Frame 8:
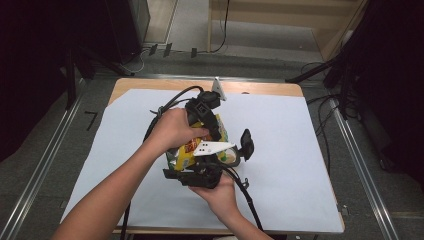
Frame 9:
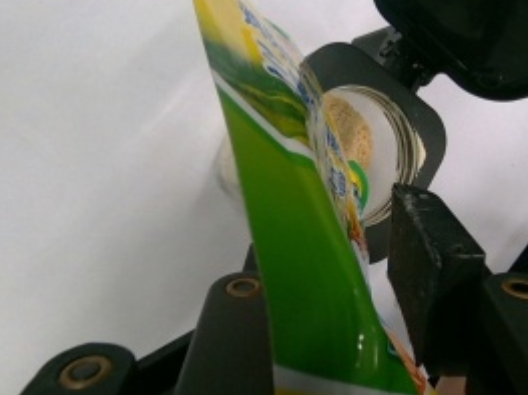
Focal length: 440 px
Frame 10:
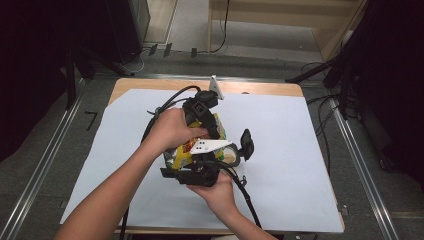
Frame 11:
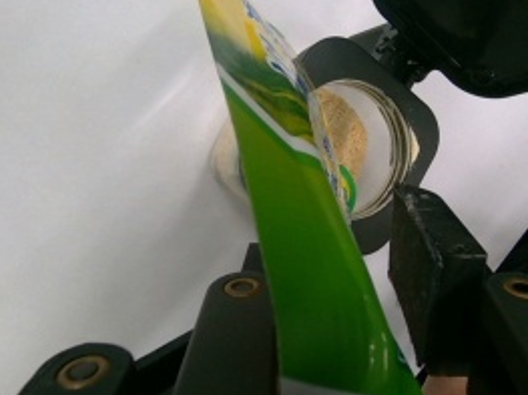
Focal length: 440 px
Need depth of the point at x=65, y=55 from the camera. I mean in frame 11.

218 mm

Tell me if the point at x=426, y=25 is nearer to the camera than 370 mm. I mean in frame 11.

yes

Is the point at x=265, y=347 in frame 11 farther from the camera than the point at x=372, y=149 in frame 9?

no

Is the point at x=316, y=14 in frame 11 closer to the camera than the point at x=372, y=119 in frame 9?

no

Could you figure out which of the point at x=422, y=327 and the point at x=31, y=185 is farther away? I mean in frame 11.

the point at x=31, y=185

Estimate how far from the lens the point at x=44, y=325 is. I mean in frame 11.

228 mm

